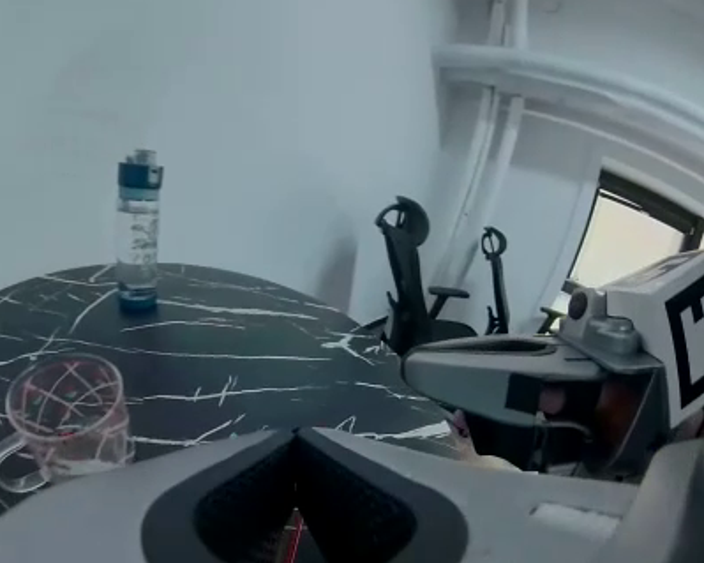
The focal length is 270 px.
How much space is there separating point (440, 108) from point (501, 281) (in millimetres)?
1245

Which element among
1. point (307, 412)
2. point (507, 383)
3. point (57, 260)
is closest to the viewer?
point (507, 383)

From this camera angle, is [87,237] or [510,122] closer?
[87,237]

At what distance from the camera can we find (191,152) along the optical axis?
24.72 inches

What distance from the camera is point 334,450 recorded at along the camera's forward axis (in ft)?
0.276

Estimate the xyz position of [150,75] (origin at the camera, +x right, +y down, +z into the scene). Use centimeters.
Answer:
(-46.6, -53.1, 44.8)

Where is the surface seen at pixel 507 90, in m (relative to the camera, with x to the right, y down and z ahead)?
(1.052, -1.218, 1.478)

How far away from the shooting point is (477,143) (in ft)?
5.437

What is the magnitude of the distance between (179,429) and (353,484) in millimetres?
245

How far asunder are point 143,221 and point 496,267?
1.547 meters

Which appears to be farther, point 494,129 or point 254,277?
point 494,129

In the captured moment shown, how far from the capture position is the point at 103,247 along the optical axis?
0.506 meters

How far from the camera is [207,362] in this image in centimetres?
31.8

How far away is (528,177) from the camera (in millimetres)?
1638

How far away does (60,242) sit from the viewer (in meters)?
0.406

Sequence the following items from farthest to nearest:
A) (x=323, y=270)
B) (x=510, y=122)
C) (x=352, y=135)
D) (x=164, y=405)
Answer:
(x=510, y=122) > (x=323, y=270) > (x=352, y=135) > (x=164, y=405)

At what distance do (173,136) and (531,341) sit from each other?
83.3 cm

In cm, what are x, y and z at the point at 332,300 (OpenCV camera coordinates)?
(-11.1, 11.4, 155.5)

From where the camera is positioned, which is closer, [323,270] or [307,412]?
[307,412]

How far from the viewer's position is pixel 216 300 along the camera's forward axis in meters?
0.481

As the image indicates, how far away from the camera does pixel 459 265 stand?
1843 mm

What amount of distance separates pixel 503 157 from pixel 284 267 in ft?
5.081

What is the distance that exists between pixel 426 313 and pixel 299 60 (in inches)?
40.53
